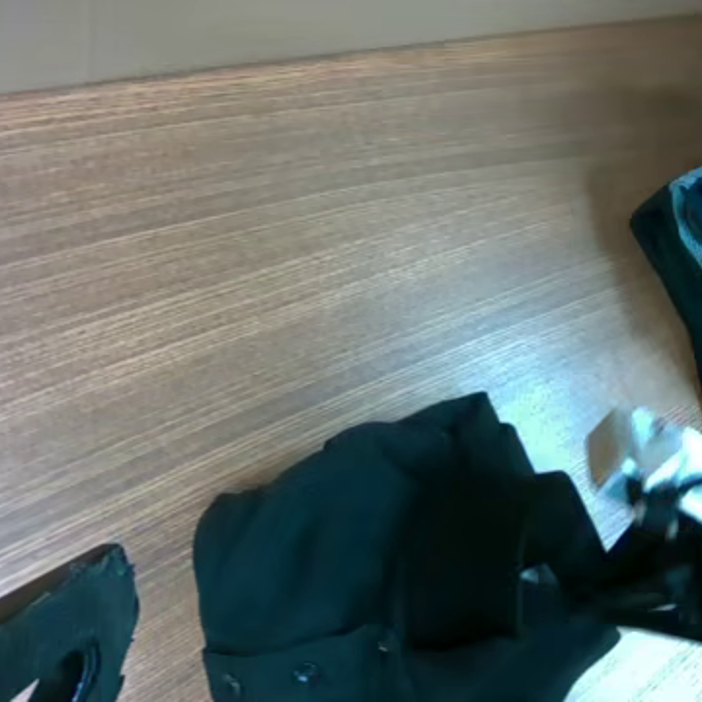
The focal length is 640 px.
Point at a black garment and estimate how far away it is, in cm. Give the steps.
Position in the image: (373, 603)
Edge pixels: (198, 581), (598, 538)
Apparent span = √((598 − 198)² + (581 − 538)²) = 402 px
Actual span ≈ 22.0 cm
Distance = focal length × actual span / apparent span = 640 × 22.0 / 402 = 35.0 cm
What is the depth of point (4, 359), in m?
0.321
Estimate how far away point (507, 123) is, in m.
0.529
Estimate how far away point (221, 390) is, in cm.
36.5
